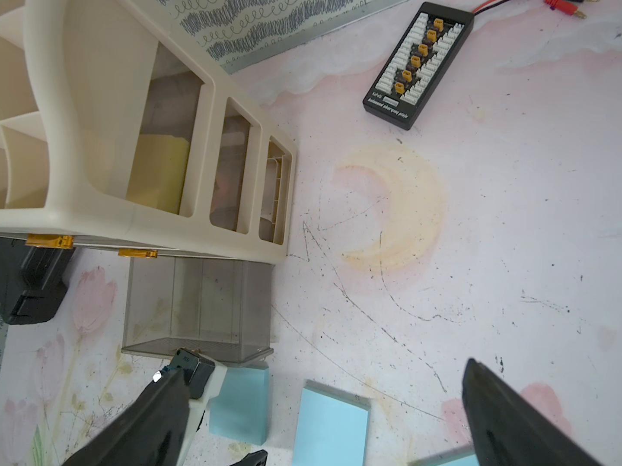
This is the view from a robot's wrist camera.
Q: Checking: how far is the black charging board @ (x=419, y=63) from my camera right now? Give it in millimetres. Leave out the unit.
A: 338
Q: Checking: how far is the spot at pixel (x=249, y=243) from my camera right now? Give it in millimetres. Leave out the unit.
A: 295
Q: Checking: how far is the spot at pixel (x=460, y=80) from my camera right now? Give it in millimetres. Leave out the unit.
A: 331
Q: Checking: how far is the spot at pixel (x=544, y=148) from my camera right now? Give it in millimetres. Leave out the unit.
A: 286
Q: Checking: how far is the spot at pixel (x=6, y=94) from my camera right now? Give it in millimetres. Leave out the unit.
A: 185
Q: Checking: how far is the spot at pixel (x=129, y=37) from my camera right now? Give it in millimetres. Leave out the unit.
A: 189
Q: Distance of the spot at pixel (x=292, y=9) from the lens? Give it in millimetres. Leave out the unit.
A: 424
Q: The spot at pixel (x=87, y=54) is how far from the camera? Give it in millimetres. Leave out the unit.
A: 169
